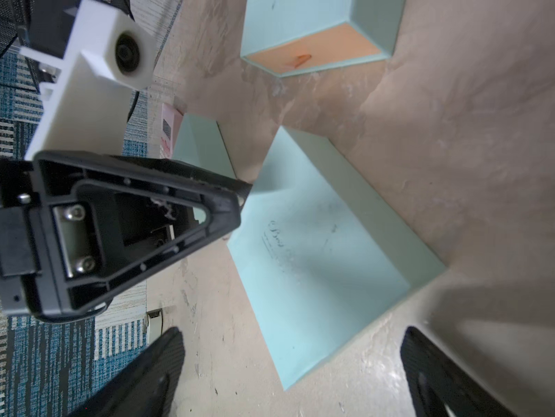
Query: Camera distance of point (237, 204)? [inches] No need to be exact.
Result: 5
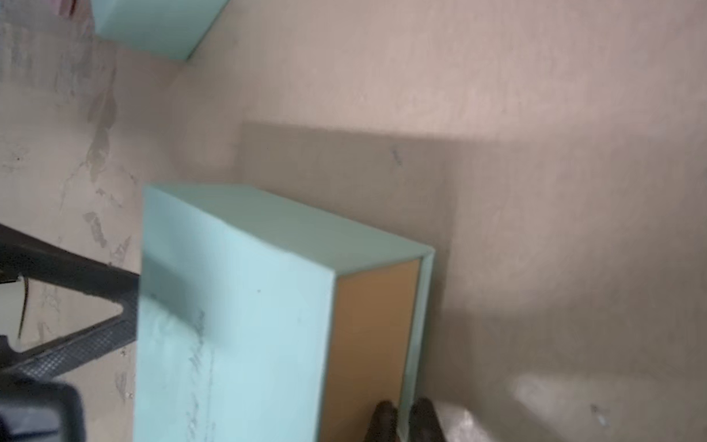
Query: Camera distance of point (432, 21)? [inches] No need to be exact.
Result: 4
